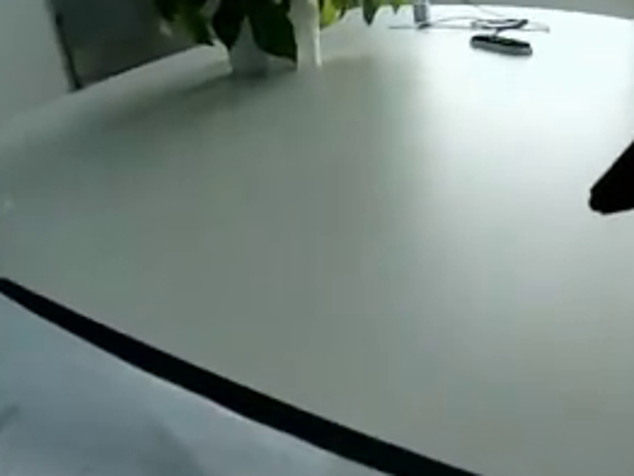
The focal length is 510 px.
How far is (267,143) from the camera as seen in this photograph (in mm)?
413

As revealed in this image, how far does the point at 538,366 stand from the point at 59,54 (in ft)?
10.146

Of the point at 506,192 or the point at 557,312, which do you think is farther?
the point at 506,192

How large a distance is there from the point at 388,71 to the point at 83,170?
375mm

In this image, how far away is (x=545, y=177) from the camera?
29.4 centimetres

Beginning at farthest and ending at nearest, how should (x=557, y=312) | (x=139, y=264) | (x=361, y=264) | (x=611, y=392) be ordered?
1. (x=139, y=264)
2. (x=361, y=264)
3. (x=557, y=312)
4. (x=611, y=392)

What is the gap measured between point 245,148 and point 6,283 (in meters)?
0.213

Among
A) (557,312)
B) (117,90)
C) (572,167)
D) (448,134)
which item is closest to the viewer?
(557,312)

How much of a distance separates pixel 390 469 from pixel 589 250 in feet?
0.499

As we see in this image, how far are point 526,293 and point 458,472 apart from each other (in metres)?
0.093

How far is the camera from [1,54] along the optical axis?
2.253m

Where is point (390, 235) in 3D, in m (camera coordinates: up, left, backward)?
(0.002, -0.037, -0.253)

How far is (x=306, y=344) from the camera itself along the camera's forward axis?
190 millimetres

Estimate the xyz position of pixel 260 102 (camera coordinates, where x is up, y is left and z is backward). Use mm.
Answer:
(151, 61, -551)

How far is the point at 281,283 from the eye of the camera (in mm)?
229

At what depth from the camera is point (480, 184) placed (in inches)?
11.53

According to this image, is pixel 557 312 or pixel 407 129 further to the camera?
pixel 407 129

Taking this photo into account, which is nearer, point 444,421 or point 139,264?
point 444,421

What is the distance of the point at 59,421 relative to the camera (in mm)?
158

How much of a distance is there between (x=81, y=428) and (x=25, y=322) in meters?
0.099

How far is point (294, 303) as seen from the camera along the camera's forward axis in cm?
21.4

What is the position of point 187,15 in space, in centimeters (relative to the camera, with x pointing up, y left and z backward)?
(31.7, 17.5, -65.2)

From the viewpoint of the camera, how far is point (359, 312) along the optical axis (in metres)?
0.203
